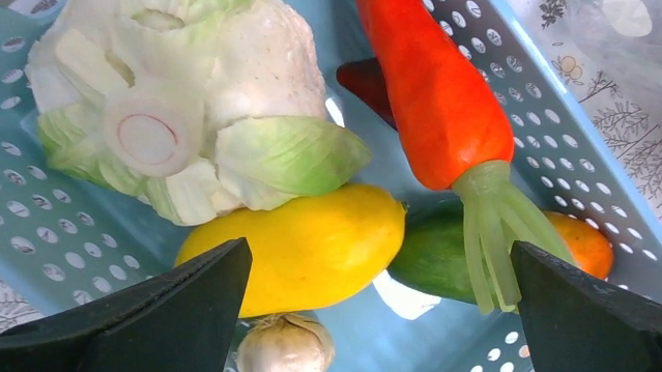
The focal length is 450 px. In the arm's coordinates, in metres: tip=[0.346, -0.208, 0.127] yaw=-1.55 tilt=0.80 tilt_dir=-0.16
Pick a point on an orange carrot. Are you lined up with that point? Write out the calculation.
Orange carrot: at (451, 118)
Spot straight below the gripper: (357, 225)
Error right in the picture: about 0.029 m
Error up in the picture: about 0.045 m
Picture right, in the arm's axes = (cos(yaw), sin(yaw)) = (cos(-1.55), sin(-1.55)) = (0.021, -1.000)
Picture up, in the arm's axes = (-sin(yaw), cos(yaw)) = (1.000, 0.021)
Move = error right * picture right + error up * picture up = 0.029 * (0.021, -1.000) + 0.045 * (1.000, 0.021) = (0.046, -0.028) m
Target = tip + move = (0.346, -0.208) + (0.046, -0.028) = (0.392, -0.236) m
Length of the move = sqrt(0.046^2 + (-0.028)^2) = 0.054 m
Lined up (within 0.02 m)? 0.054 >= 0.02, so no
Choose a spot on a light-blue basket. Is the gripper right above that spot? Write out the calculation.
Light-blue basket: at (69, 239)
Spot straight below the gripper: (357, 225)
Error right in the picture: about -0.132 m
Error up in the picture: about -0.007 m
Picture right, in the arm's axes = (cos(yaw), sin(yaw)) = (cos(-1.55), sin(-1.55)) = (0.021, -1.000)
Picture up, in the arm's axes = (-sin(yaw), cos(yaw)) = (1.000, 0.021)
Move = error right * picture right + error up * picture up = -0.132 * (0.021, -1.000) + (-0.007) * (1.000, 0.021) = (-0.010, 0.132) m
Target = tip + move = (0.346, -0.208) + (-0.010, 0.132) = (0.336, -0.076) m
Length of the move = sqrt((-0.010)^2 + 0.132^2) = 0.132 m
Lined up (within 0.02 m)? 0.132 >= 0.02, so no
